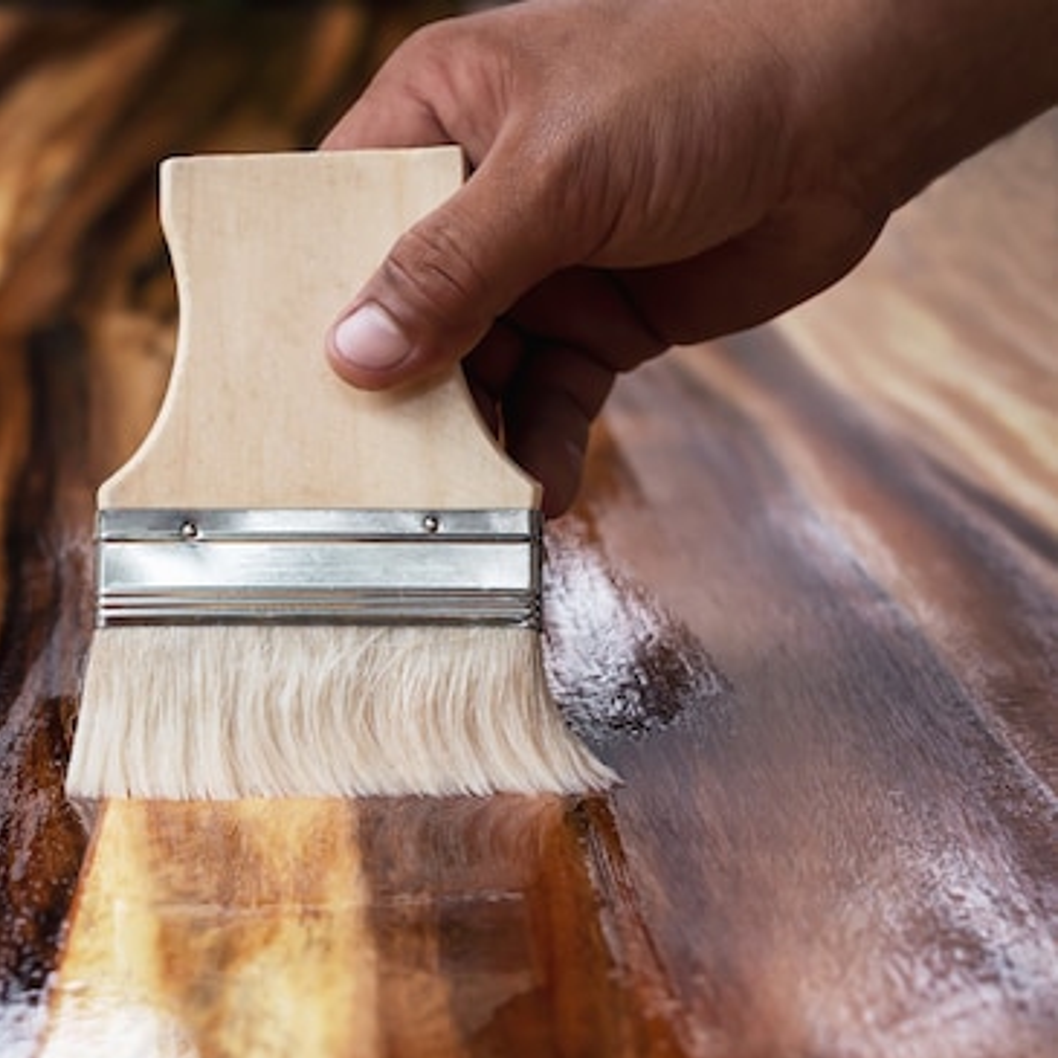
How long is the paint brush seen at (x=314, y=531) please?
14.6 centimeters
What size is the brush bristle seen at (x=320, y=714) along its longest edge?
10.7 centimeters
Could you tell me whether the paint brush seen at (x=314, y=531) would fit into a gap 21 centimeters wide? Yes or no?
yes
Could you work out the distance between the light wood handle seen at (x=279, y=334) and the paint brush seen at (x=314, y=531)?
5.0 centimeters
In this picture, how far from the camera is the brush bristle seen at (x=320, y=714)?
72.8 centimeters
How wide is the light wood handle seen at (x=279, y=334) where the fingers would close on it?
8.2 centimeters
Let me know the depth of the paint brush seen at (x=314, y=531).
74.3 centimeters
